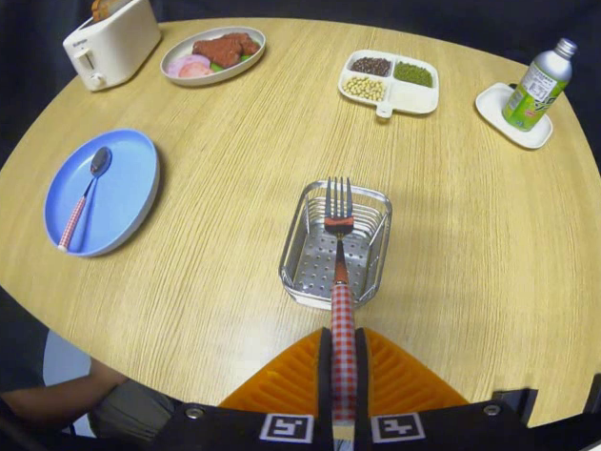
Question: Between the spoon at <87, 194> and the worktop at <489, 232>, how far is it?
Answer: About 21.2 inches, straight-line.

Question: What depth does the camera see the surface at <152, 102> at?
Answer: Somewhere near 18.4 inches.

Question: What's the depth to the blue plate at <127, 183>?
Answer: Somewhere near 15.0 inches.

Question: For the spoon at <87, 194> and the surface at <393, 297>, which is farther from the camera?
Answer: The spoon at <87, 194>, by depth.

Question: how far away is the worktop at <489, 232> from the camera in this shot
Answer: About 12.7 inches.

Question: How far is the surface at <92, 323> away from the blue plate at <127, 183>?
Answer: Approximately 8.6 inches.

